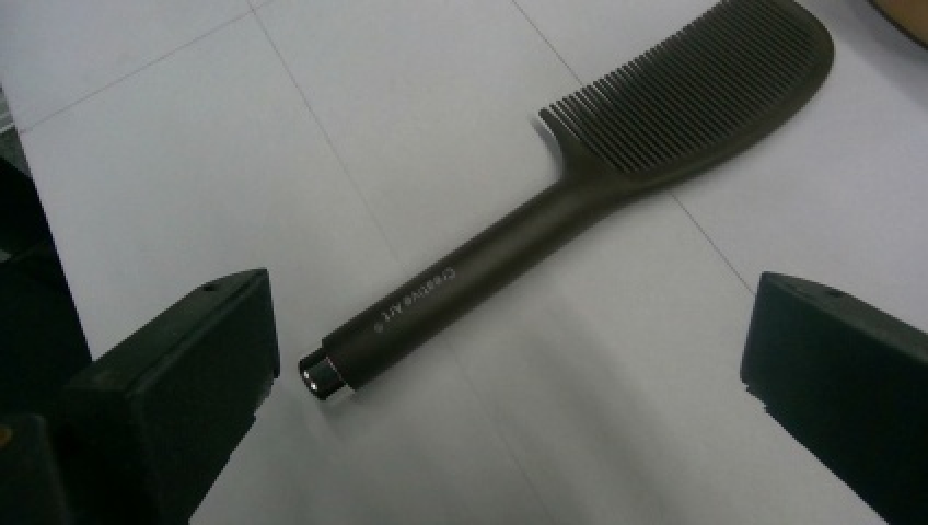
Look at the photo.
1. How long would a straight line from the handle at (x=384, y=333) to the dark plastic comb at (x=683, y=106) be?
0.128m
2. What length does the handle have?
0.108m
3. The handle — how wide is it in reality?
0.017m
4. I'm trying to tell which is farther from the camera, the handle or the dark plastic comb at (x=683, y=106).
the dark plastic comb
